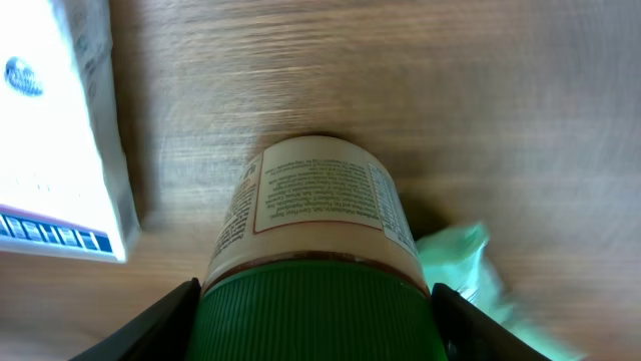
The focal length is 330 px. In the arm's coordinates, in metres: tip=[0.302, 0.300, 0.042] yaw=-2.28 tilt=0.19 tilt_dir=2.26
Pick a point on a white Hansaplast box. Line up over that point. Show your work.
White Hansaplast box: pixel (67, 215)
Going straight down, the gripper lands at: (322, 192)
Error right in the image ≈ -0.096 m
Error up in the image ≈ 0.002 m
Image right, in the arm's axes = (cos(yaw), sin(yaw)) = (cos(-2.28), sin(-2.28)) = (-0.651, -0.759)
Image up, in the arm's axes = (-sin(yaw), cos(yaw)) = (0.759, -0.651)
Move = error right × image right + error up × image up = -0.096 × (-0.651, -0.759) + 0.002 × (0.759, -0.651) = (0.064, 0.072) m
New position = tip + move = (0.302, 0.300) + (0.064, 0.072) = (0.366, 0.372) m
Length of the move = √(0.064² + 0.072²) = 0.096 m
Lined up before moving (within 0.02 m)? 0.096 ≥ 0.02, so no
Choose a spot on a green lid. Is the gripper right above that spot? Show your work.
Green lid: pixel (294, 310)
Going straight down, the gripper lands at: (322, 192)
Error right in the image ≈ -0.003 m
Error up in the image ≈ 0.029 m (measured parallel to the ground, though from here the point appears below the landing spot)
Image right, in the arm's axes = (cos(yaw), sin(yaw)) = (cos(-2.28), sin(-2.28)) = (-0.651, -0.759)
Image up, in the arm's axes = (-sin(yaw), cos(yaw)) = (0.759, -0.651)
Move = error right × image right + error up × image up = -0.003 × (-0.651, -0.759) + 0.029 × (0.759, -0.651) = (0.024, -0.017) m
New position = tip + move = (0.302, 0.300) + (0.024, -0.017) = (0.326, 0.283) m
Length of the move = √(0.024² + (-0.017)²) = 0.029 m
Lined up (within 0.02 m)? 0.029 ≥ 0.02, so no
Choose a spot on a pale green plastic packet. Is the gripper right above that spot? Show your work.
Pale green plastic packet: pixel (455, 264)
Going straight down, the gripper lands at: (322, 192)
Error right in the image ≈ 0.051 m
Error up in the image ≈ -0.013 m
Image right, in the arm's axes = (cos(yaw), sin(yaw)) = (cos(-2.28), sin(-2.28)) = (-0.651, -0.759)
Image up, in the arm's axes = (-sin(yaw), cos(yaw)) = (0.759, -0.651)
Move = error right × image right + error up × image up = 0.051 × (-0.651, -0.759) + (-0.013) × (0.759, -0.651) = (-0.043, -0.030) m
New position = tip + move = (0.302, 0.300) + (-0.043, -0.030) = (0.259, 0.270) m
Length of the move = √((-0.043)² + (-0.030)²) = 0.052 m
Lined up (within 0.02 m)? 0.052 ≥ 0.02, so no
